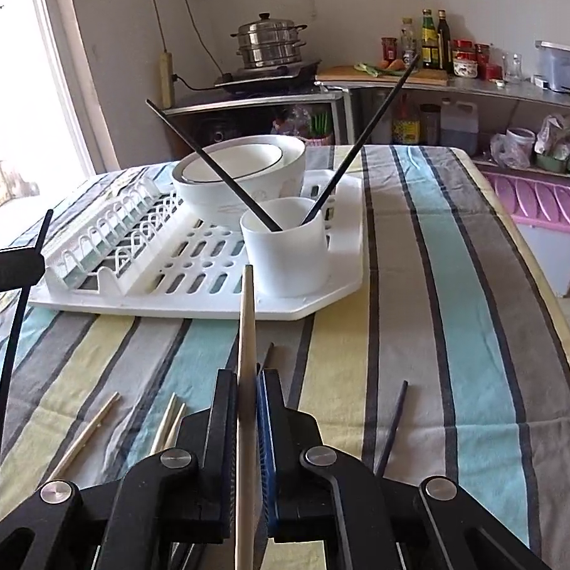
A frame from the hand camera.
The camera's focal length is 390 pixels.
Would a block dropped immediately to the image-right of the white cylindrical cup at pixel <288, 261> crowd the space between the white cylindrical cup at pixel <288, 261> and the wooden chopstick at pixel <79, 443>?
a: no
b: yes

a

After rotating the image 360 degrees, does the white cylindrical cup at pixel <288, 261> appear to the left of the wooden chopstick at pixel <79, 443>?
a: no
b: yes

a

